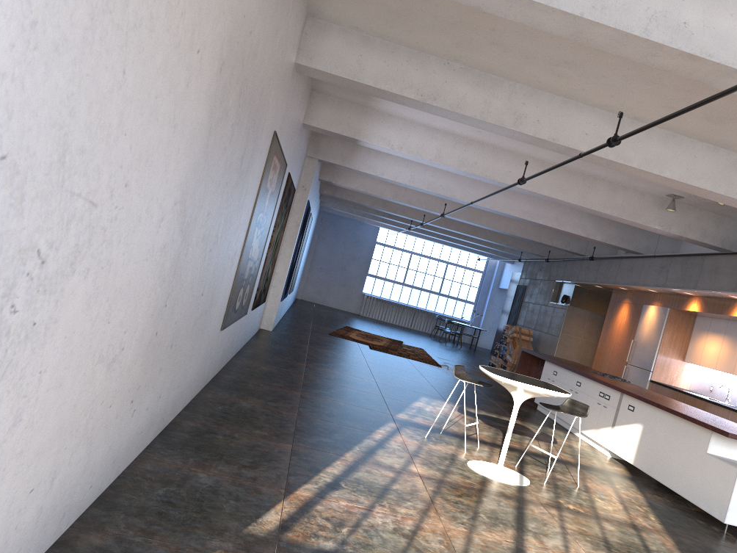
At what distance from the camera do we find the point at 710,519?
21.6 ft

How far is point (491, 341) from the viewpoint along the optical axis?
85.1 feet

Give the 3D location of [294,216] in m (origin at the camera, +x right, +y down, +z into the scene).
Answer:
(-1.43, -1.17, 12.76)

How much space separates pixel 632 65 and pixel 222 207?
385 cm

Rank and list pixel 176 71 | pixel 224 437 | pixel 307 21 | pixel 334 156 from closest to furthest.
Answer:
1. pixel 176 71
2. pixel 224 437
3. pixel 307 21
4. pixel 334 156

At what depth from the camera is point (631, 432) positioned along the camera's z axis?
819 cm

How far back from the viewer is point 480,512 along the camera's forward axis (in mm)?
4857

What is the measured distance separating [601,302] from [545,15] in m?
12.7

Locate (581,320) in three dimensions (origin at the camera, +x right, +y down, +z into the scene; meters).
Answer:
(5.20, 1.07, 15.62)

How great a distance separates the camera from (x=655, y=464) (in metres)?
7.48

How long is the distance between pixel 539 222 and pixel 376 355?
4.30 meters

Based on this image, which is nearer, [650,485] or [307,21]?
[307,21]

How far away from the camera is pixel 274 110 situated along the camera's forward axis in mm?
6277

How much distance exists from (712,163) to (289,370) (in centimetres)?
582

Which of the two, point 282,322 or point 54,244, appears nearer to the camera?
point 54,244

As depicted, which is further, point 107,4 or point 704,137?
point 704,137

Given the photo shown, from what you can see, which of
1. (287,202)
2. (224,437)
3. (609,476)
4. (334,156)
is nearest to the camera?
(224,437)

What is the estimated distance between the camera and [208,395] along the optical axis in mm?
6308

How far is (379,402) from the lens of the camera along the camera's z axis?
826 cm

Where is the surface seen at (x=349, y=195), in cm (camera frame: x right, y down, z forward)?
(-53, -228, 1845)

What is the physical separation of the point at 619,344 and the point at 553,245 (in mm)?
3405

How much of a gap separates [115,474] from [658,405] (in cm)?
620

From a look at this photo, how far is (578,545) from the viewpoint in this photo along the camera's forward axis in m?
4.69
